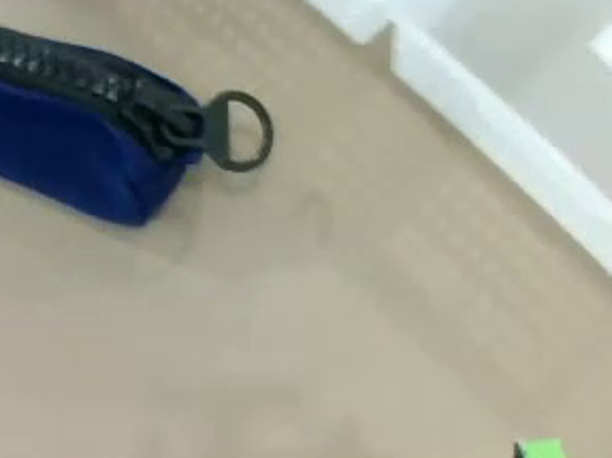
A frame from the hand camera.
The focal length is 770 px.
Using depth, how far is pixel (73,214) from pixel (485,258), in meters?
0.231 m
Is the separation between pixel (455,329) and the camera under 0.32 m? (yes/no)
no
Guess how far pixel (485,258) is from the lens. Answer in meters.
0.423 m
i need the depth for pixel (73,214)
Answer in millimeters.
421 mm
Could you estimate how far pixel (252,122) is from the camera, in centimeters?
43.6 cm
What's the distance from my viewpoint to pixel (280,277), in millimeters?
417 mm
